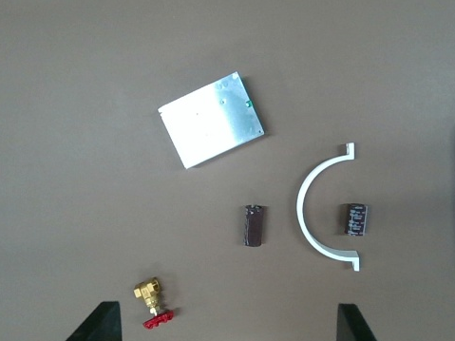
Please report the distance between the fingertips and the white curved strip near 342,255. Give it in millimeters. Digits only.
442
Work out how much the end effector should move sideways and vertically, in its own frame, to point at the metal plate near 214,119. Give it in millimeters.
46 left; 125 up
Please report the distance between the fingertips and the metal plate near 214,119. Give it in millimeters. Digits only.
413
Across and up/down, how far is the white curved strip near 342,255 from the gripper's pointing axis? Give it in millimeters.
151 right; 86 down
